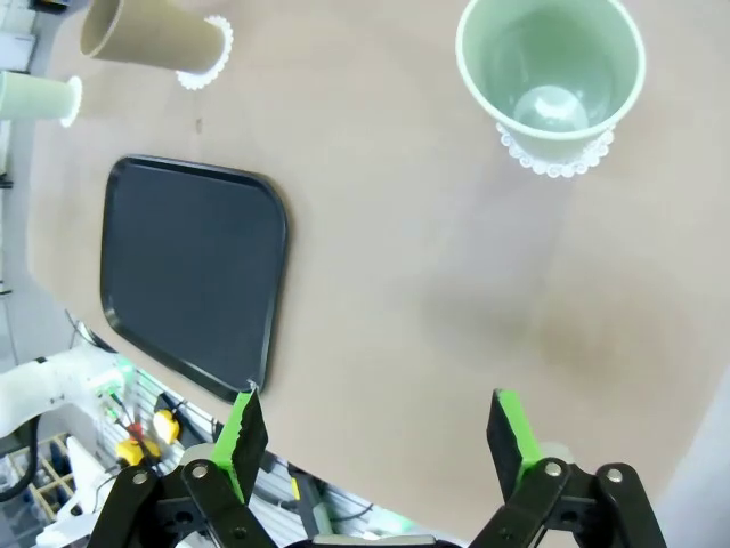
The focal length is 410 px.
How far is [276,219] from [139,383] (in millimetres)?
632

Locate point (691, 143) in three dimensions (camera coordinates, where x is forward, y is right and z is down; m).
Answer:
(0.241, 0.258, -0.115)

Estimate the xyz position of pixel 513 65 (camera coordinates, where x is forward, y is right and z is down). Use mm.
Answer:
(230, 95, -144)

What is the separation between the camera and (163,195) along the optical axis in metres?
0.470

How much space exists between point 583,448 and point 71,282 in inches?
31.82

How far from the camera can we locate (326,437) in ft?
1.392

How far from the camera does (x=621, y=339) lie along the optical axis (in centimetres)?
29.2

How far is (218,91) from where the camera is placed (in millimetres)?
415

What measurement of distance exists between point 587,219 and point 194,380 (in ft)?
1.535

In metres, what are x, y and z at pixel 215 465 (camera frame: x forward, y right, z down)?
(0.103, -0.043, 0.050)

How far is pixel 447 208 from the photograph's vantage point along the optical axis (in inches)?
13.23

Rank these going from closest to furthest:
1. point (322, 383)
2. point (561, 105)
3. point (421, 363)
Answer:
point (561, 105) < point (421, 363) < point (322, 383)

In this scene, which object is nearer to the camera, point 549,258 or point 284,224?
point 549,258

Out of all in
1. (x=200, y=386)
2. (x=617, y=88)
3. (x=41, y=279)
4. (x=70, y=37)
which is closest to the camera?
(x=617, y=88)

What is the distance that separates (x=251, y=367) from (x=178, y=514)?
357 mm

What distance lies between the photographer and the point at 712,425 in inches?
10.32

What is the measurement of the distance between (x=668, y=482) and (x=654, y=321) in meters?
0.165

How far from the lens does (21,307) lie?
2741 millimetres

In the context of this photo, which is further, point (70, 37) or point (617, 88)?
point (70, 37)

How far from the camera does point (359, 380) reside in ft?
1.300

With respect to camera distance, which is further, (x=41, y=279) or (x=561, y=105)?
(x=41, y=279)

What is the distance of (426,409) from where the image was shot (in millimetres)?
373

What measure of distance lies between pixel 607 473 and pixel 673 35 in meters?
0.350
